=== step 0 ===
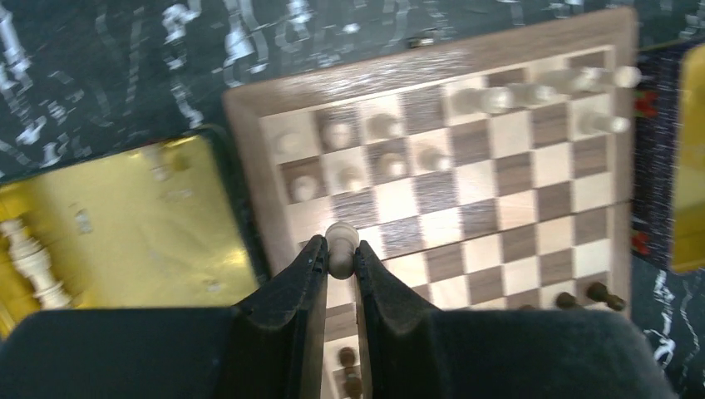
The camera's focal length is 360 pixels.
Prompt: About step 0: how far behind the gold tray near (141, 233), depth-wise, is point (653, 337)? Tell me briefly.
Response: Estimated 8.5cm.

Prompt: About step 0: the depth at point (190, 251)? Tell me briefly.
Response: Point (190, 251) sits about 27.8cm away.

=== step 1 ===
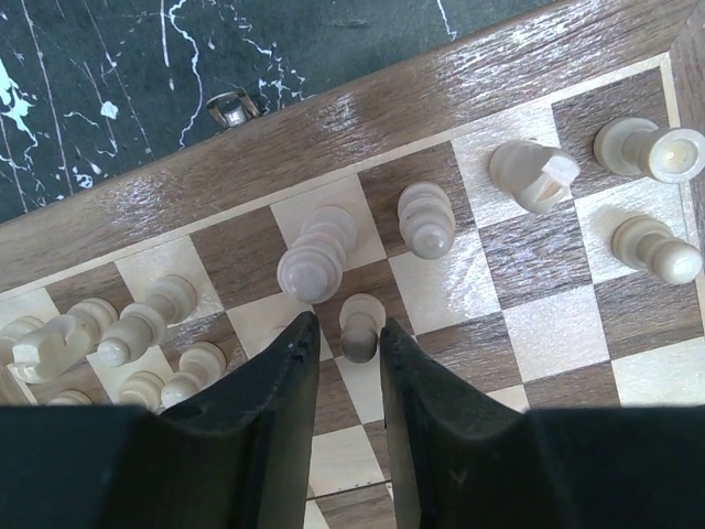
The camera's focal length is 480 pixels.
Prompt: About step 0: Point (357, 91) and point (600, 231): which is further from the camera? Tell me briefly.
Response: Looks like point (600, 231).

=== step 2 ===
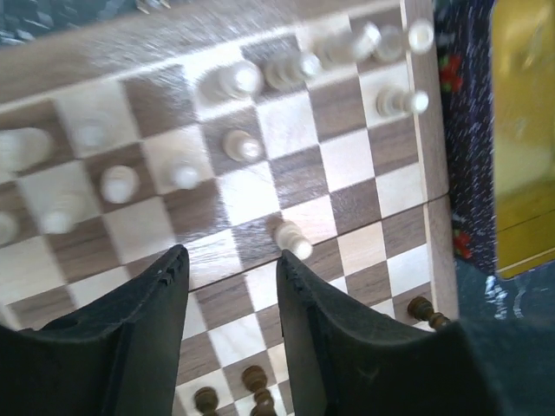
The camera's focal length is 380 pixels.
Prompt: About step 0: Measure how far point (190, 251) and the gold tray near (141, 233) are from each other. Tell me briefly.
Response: That's roughly 3.8cm.

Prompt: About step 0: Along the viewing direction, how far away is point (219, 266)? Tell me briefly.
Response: About 28.3cm from the camera.

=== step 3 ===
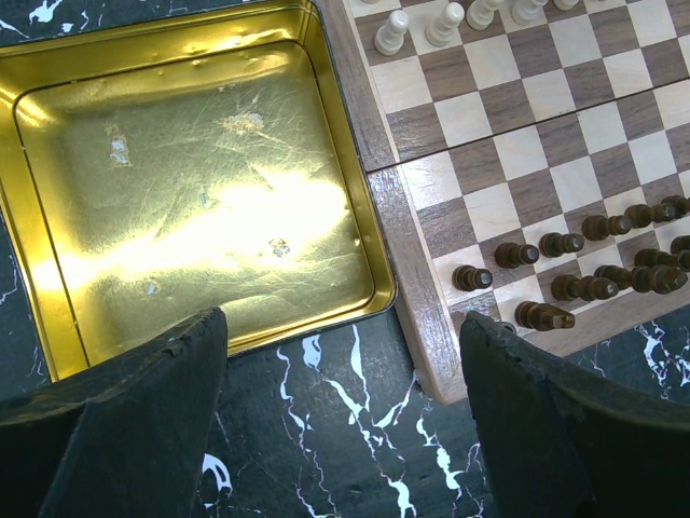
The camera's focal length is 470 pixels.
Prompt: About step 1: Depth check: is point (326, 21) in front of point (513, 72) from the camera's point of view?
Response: Nope

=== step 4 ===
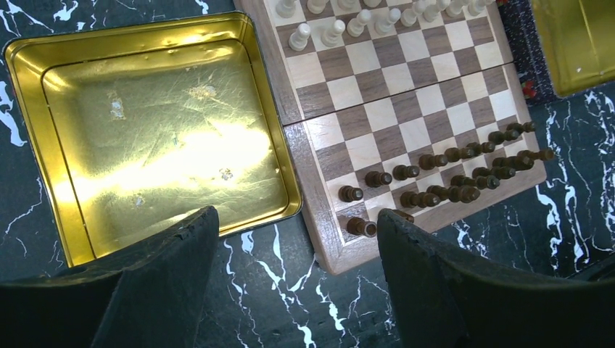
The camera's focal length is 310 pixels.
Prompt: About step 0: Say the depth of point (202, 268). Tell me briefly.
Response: About 28.2cm.

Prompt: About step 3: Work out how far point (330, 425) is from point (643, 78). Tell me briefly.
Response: Around 30.2cm.

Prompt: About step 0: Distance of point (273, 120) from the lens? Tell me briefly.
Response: The depth is 24.0cm.

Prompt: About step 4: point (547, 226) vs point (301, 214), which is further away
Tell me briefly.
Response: Point (547, 226), by depth.

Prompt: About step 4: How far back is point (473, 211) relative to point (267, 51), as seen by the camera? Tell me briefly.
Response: By about 5.4cm.

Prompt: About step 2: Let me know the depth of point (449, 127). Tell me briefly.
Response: Estimated at 23.8cm.

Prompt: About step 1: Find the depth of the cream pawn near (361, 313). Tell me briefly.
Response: About 15.8cm from the camera.

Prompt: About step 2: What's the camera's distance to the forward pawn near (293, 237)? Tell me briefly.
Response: Estimated at 21.5cm.

